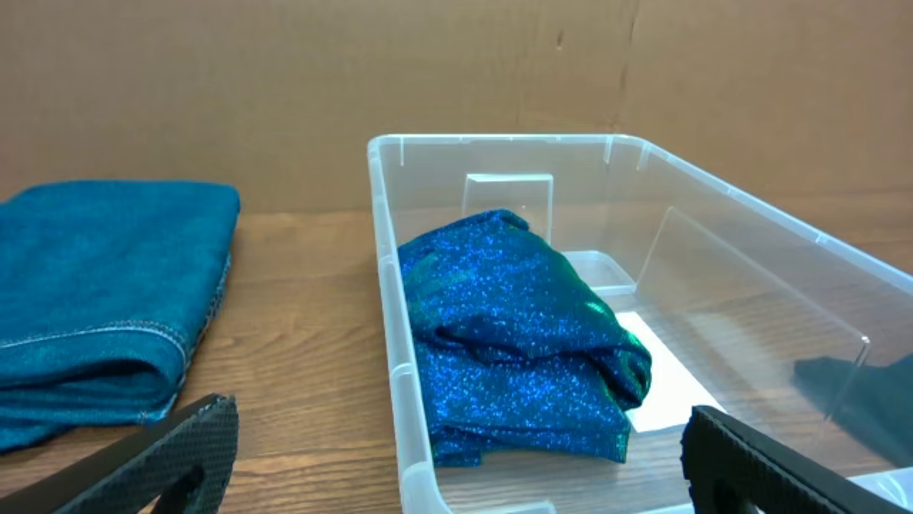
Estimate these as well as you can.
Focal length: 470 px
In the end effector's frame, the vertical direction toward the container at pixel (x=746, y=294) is down.
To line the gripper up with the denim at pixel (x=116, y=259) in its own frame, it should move 275mm to the left and 90mm down.
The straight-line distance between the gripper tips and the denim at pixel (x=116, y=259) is 388mm.
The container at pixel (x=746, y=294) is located 333mm from the end effector's fingertips.
